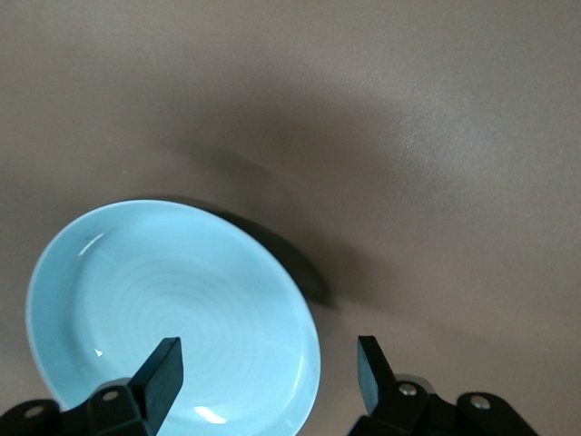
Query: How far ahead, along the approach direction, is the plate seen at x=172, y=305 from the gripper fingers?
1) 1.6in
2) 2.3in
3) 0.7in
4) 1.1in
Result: 2)
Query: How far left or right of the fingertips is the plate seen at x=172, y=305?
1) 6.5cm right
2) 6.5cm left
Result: 2)
